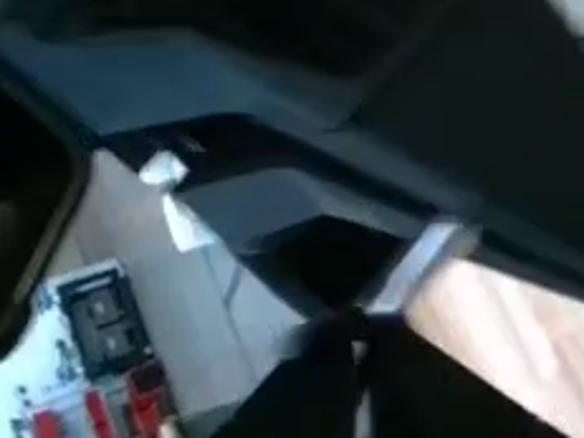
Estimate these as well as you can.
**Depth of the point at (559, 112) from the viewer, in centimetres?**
Looks like 8.9 cm.

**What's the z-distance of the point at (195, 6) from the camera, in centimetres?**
Looks like 9.9 cm.

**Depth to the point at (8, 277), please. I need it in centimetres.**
The camera is 13.9 cm from the point at (8, 277).

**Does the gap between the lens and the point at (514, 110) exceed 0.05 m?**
Yes.

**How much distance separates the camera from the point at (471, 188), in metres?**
It's about 0.089 m away.

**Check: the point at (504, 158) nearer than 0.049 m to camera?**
No.

